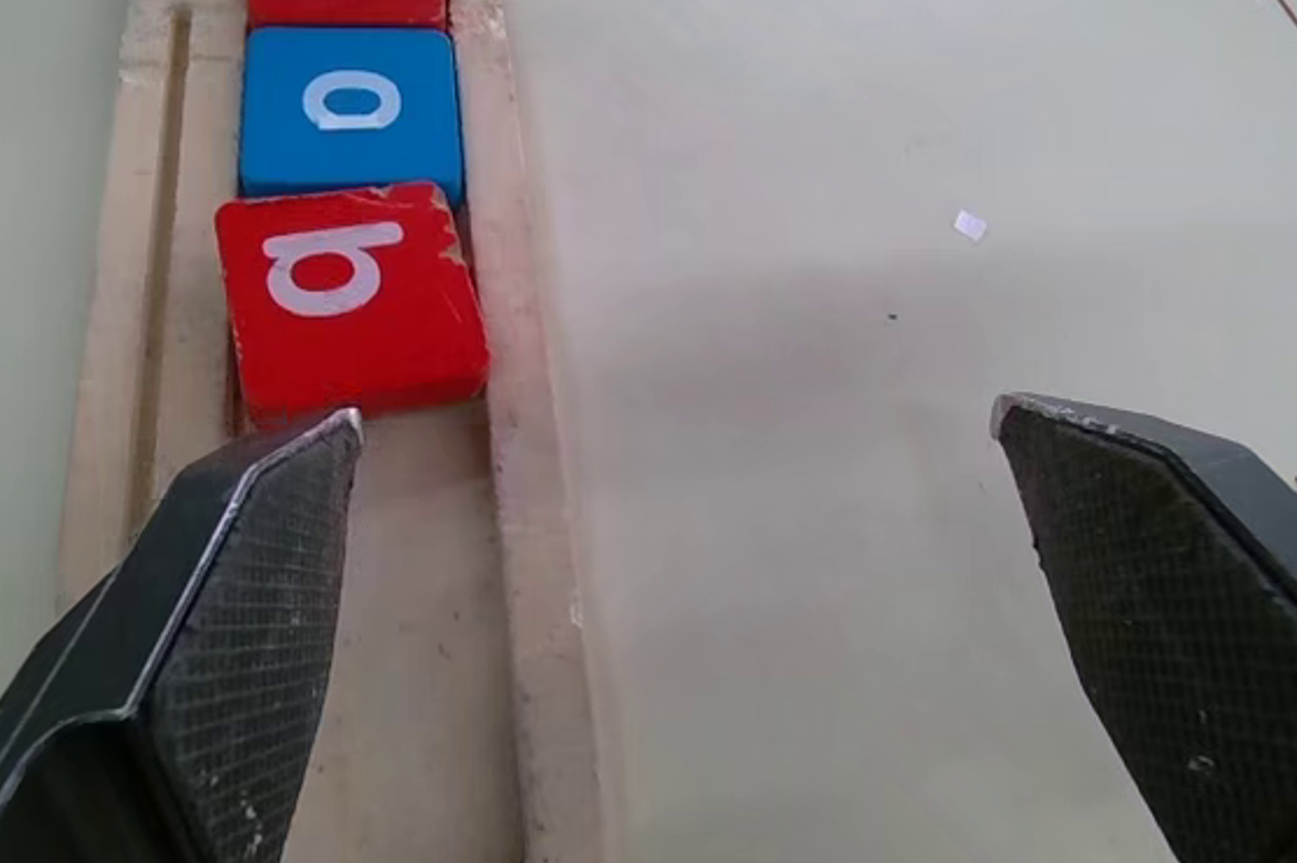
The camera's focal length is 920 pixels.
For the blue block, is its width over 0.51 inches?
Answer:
yes
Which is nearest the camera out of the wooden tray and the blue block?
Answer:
wooden tray
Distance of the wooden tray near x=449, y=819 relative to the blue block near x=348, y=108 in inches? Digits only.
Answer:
3.9
